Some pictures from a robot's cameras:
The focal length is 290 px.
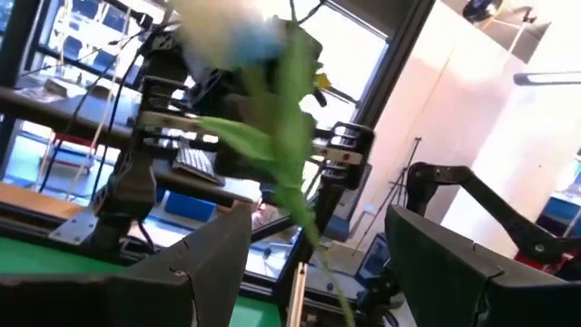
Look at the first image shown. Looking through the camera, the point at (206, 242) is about 3.0 in away.
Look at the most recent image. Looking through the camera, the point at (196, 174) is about 37.5 in away.
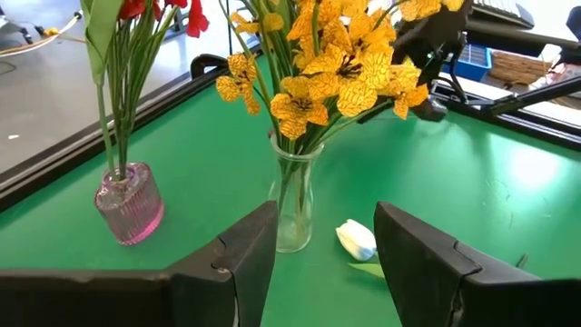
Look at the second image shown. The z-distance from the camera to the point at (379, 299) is 12.4 in.
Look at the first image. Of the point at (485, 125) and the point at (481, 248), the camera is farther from the point at (485, 125).
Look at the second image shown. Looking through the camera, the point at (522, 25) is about 31.1 in away.
